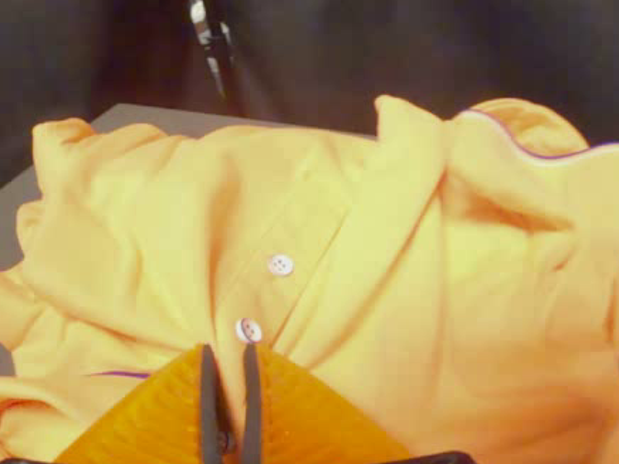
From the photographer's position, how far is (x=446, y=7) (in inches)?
15.95

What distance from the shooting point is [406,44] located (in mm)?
456

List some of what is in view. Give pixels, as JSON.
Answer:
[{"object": "orange shirt", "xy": [369, 275]}]

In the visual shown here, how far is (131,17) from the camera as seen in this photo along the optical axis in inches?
14.36

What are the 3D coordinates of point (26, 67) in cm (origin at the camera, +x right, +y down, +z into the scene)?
(-23.8, -15.5, 31.7)

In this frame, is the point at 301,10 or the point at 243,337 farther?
the point at 301,10

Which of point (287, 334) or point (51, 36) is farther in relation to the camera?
point (51, 36)

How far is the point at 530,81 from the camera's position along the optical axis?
1.390 ft

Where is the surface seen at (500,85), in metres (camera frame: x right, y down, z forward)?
(0.209, -0.168, 0.445)

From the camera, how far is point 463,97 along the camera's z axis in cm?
47.8

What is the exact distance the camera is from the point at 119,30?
0.36 metres

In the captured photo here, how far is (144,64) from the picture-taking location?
0.41 meters

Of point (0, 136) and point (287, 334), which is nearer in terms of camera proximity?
point (287, 334)

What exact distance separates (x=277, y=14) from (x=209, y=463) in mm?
510

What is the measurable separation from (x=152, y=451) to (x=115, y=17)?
407 mm

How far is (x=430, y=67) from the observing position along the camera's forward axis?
0.47 metres

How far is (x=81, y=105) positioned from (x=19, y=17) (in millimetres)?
118

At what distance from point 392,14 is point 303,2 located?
0.331 feet
